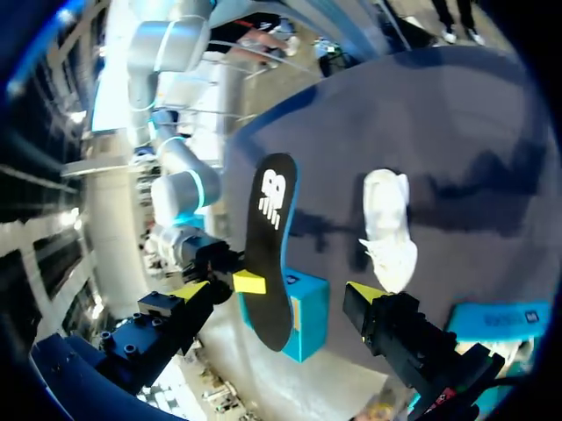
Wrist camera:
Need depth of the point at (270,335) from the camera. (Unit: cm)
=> The camera is 21.7 cm from the point at (270,335).
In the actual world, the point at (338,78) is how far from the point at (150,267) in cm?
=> Around 814.9 cm, point to point.
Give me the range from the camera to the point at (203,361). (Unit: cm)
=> Maybe 545.4 cm.
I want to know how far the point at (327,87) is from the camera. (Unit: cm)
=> The depth is 46.7 cm.
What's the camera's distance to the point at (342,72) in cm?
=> I'd say 41.4 cm.
